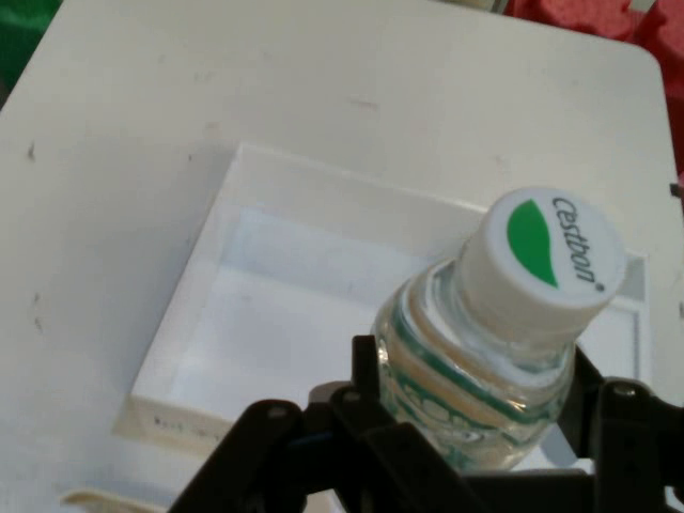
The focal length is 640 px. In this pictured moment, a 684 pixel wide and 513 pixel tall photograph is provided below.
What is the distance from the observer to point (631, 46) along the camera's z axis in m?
0.725

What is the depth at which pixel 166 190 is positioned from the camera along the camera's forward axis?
1.729 feet

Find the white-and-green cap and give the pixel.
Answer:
[546,251]

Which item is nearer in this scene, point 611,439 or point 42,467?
point 611,439

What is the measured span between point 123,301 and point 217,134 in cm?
17.8

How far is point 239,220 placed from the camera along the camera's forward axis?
20.09 inches

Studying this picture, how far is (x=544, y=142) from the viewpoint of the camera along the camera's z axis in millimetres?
621

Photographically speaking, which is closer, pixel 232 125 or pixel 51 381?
pixel 51 381

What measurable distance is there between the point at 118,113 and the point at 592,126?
44.8 cm

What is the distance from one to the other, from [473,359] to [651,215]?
511mm

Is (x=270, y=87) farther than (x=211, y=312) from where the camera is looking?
Yes

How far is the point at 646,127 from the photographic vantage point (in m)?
0.653

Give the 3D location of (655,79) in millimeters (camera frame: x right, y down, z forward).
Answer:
(335, -189, 699)

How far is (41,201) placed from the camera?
1.660ft

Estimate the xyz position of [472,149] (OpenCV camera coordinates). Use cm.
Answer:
(12.1, -9.9, 60.3)

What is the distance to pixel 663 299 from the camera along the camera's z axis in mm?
538

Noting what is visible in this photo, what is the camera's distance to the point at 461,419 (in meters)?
0.154

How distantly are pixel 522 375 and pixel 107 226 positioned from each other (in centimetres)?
42.2
